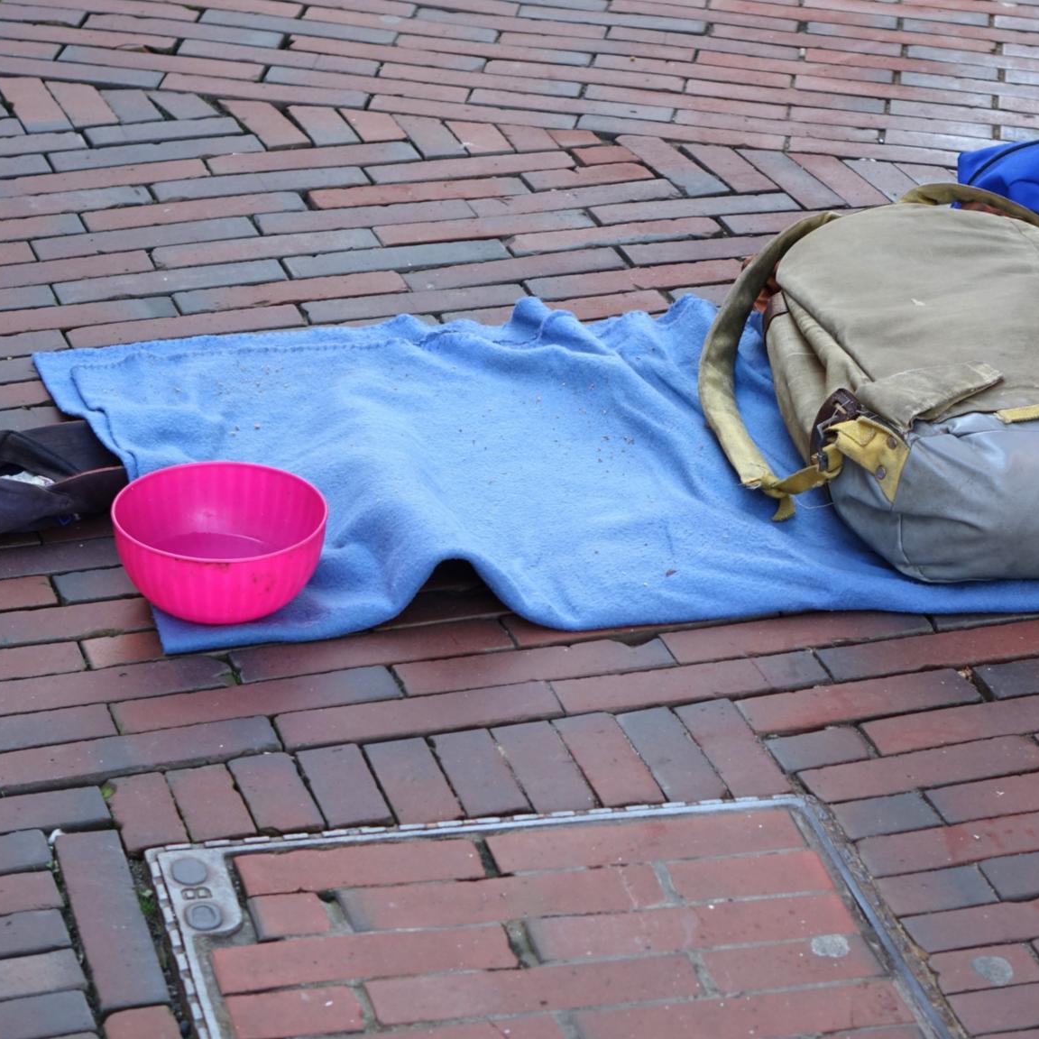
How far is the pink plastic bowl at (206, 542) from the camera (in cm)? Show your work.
Edges: (112, 527), (326, 527)
Actual span ≈ 34.7 cm
Span in pixels = 326 - 112 = 214 px
Focal length ≈ 1770 px
Distance from the camera = focal length × actual span / span in pixels = 1770 × 34.7 / 214 = 287.0 cm
